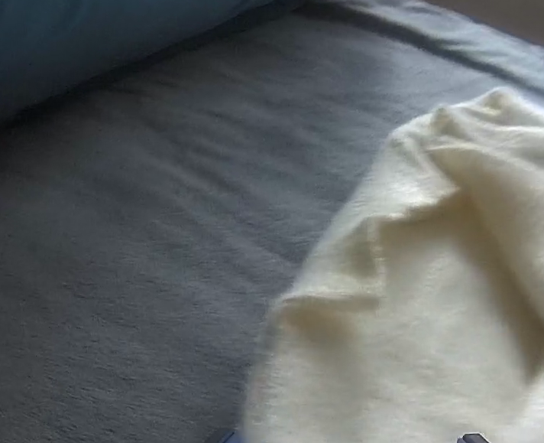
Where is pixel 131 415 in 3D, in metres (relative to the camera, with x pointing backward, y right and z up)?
(-0.209, -0.057, -0.073)

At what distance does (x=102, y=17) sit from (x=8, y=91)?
69mm

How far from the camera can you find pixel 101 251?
27.3cm

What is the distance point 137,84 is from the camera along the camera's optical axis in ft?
1.31

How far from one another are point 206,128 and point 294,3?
0.784 feet

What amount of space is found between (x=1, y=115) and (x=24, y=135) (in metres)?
0.04

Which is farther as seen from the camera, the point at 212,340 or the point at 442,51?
the point at 442,51

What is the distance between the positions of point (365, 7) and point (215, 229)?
37.9 centimetres

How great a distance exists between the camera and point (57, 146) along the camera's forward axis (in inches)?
13.04

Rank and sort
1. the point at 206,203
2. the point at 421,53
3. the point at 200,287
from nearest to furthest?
the point at 200,287, the point at 206,203, the point at 421,53

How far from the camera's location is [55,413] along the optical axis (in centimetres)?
20.3

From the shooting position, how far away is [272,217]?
310 mm

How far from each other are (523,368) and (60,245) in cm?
22.7

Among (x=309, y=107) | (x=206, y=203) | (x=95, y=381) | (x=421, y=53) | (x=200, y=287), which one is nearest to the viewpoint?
(x=95, y=381)

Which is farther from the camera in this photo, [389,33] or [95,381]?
[389,33]

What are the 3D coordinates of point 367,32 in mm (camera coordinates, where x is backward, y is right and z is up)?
(-548, 91, 193)

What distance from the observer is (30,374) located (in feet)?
0.70

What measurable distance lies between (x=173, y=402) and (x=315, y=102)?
267mm

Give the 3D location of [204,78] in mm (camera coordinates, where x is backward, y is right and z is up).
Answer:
(-420, -52, 109)

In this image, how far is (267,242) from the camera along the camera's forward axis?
0.968 ft

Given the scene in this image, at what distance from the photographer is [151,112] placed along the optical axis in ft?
1.23

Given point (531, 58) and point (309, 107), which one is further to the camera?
point (531, 58)

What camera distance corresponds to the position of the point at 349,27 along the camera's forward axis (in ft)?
1.81
